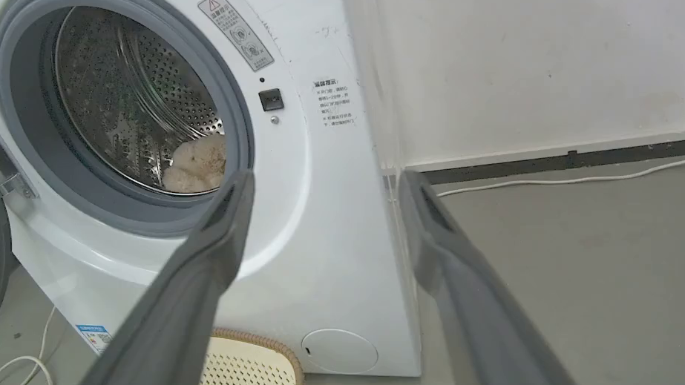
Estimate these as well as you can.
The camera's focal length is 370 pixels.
Q1. How far from the camera would you say the spot at pixel column 218, row 4 is? Use millimetres.
A1. 315mm

Q2. How far from the camera would you say the spot at pixel column 92, row 70 is? Use millimetres.
A2. 513mm

Q3. How far from the camera would you say the spot at pixel column 263, row 250 is? Use millimetres.
A3. 479mm

Q4. How far from the camera would you say the spot at pixel column 245, row 63 is? Use millimetres.
A4. 345mm

